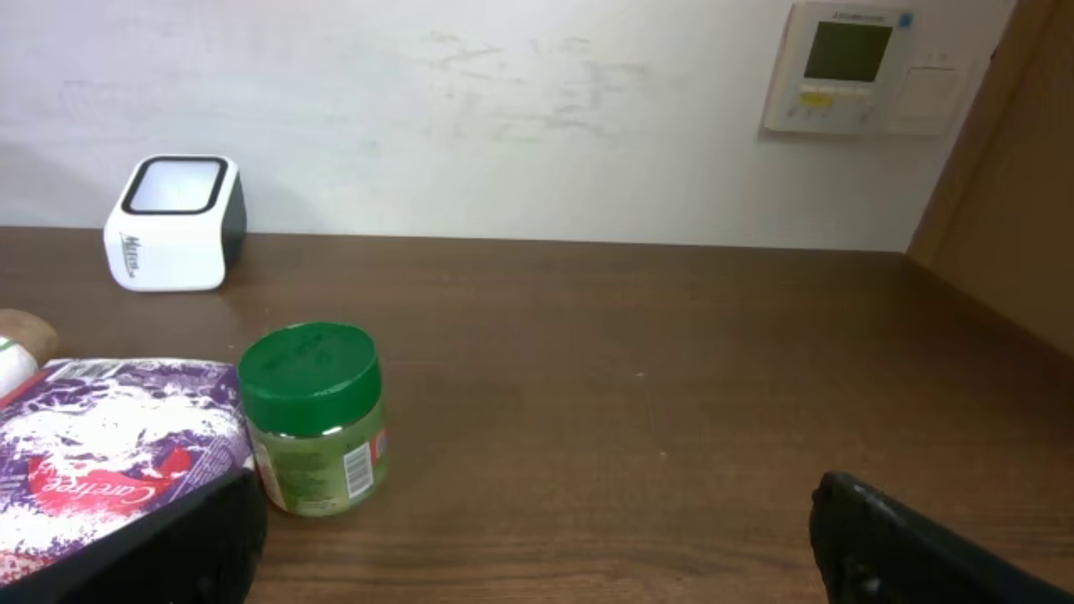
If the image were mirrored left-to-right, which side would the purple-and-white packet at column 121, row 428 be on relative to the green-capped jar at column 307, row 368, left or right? right
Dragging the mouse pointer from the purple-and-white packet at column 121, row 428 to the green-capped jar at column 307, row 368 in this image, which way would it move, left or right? right
